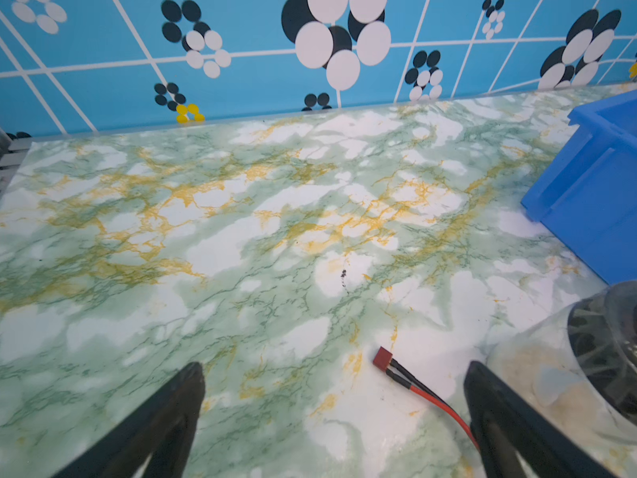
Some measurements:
The distance between the lens and the spot at pixel [404, 344] is 22.2 cm.
The depth at the spot at pixel [47, 142] is 33.4 cm.
Of the spot at pixel [282, 285] and the spot at pixel [321, 220], nearest the camera position is the spot at pixel [282, 285].
In the real scene, the spot at pixel [321, 220] and the spot at pixel [457, 39] are separated by 39.0 cm, point to point.
